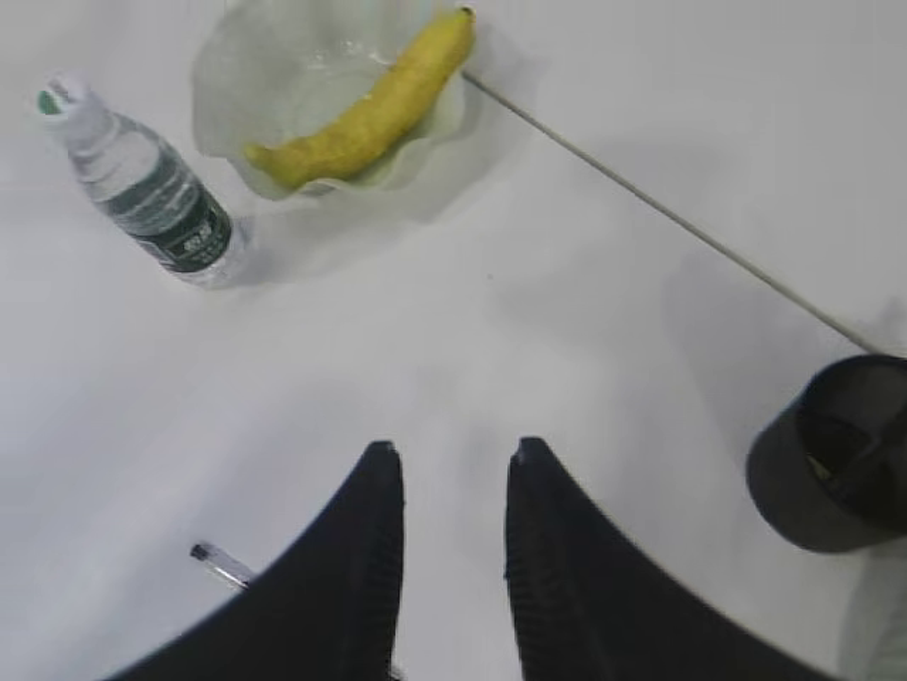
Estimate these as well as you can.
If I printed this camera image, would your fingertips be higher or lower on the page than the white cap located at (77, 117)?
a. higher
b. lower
b.
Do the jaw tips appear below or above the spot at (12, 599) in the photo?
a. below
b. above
b.
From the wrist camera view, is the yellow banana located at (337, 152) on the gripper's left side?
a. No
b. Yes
b.
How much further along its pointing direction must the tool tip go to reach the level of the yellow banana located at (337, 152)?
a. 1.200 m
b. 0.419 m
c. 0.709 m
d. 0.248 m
b.
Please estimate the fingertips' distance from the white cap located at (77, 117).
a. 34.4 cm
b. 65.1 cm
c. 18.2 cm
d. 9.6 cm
a.
